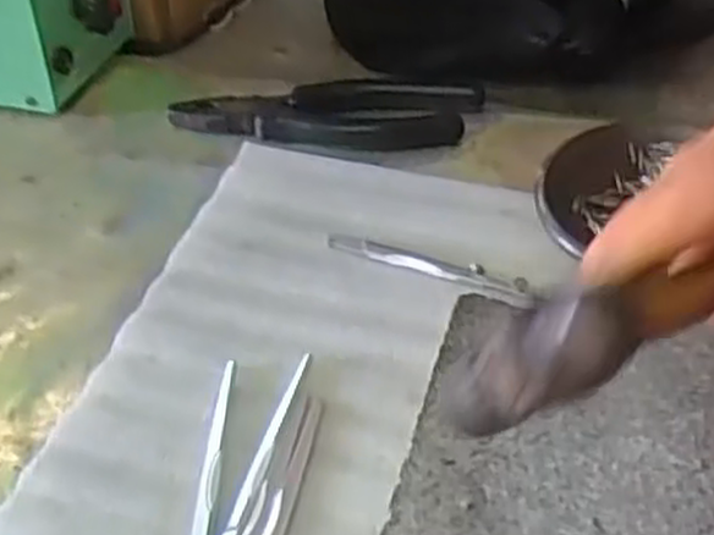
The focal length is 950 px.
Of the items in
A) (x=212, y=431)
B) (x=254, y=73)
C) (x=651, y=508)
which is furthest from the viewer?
(x=254, y=73)

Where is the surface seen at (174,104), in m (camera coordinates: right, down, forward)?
(-0.101, -0.091, 0.541)

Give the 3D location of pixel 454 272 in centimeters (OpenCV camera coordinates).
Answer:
(4.5, 0.3, 43.8)

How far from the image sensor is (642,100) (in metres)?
0.548

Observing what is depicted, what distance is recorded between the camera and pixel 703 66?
0.542m

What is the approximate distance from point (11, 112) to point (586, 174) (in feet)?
1.084

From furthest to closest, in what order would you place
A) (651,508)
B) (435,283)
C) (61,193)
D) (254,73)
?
(254,73), (61,193), (435,283), (651,508)

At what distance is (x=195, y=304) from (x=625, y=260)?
0.275 meters

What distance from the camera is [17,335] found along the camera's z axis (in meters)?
0.445

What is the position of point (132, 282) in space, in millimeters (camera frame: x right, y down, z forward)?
(-105, 7, 456)

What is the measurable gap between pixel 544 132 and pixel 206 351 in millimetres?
221

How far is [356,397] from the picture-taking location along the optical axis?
399mm

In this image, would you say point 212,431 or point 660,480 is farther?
point 212,431

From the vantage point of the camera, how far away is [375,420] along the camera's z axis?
389 mm

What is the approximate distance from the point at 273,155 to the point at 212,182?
0.115ft

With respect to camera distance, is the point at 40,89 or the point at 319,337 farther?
the point at 40,89

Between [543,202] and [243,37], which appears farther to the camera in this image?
[243,37]

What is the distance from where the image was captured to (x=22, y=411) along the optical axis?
1.359ft

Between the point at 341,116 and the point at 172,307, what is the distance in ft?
0.489

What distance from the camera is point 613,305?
0.163 meters

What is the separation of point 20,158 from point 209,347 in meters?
0.193

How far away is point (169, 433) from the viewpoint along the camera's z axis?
0.393 meters

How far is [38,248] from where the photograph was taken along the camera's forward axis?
0.487 metres
